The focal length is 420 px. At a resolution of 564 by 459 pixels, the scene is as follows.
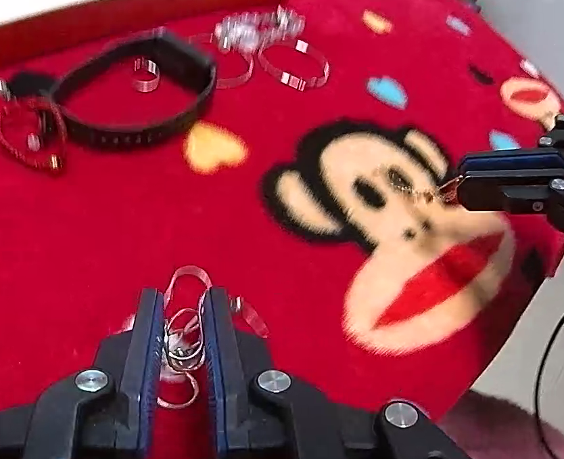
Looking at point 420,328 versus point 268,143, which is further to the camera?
point 268,143

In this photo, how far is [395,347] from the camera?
175 millimetres

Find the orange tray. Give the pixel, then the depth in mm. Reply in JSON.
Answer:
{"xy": [84, 19], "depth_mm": 207}

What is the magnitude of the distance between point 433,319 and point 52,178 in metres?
0.189

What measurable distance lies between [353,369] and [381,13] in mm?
337

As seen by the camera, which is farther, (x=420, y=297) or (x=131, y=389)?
(x=420, y=297)

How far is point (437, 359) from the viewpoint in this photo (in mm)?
179

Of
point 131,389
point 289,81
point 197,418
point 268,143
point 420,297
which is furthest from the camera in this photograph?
point 289,81

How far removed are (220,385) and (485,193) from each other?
5.69 inches

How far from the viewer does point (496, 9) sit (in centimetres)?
142.7

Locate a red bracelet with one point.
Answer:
[30,134]

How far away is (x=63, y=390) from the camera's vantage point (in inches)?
2.82

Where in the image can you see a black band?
[145, 127]

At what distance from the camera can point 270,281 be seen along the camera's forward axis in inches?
6.83

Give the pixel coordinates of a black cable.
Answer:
[536,400]

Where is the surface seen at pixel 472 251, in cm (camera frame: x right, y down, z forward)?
(11.1, 1.4, 22.3)

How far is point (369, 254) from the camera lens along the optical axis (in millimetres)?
197

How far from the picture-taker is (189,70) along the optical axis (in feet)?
0.690

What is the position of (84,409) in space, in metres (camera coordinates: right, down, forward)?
(-0.037, 0.036, 0.070)

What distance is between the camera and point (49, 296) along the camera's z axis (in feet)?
0.451

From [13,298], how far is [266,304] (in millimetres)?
100
